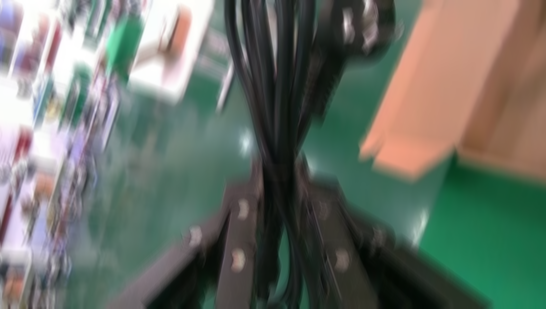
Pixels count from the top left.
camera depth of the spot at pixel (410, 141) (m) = 0.41
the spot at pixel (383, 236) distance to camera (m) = 0.11
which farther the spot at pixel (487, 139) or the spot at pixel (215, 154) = spot at pixel (215, 154)
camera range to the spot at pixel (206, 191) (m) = 2.43
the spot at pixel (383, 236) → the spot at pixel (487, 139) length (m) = 0.33
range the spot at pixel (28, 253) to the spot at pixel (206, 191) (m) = 4.35
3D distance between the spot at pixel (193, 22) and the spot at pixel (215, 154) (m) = 1.24
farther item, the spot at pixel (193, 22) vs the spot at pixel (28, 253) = spot at pixel (28, 253)
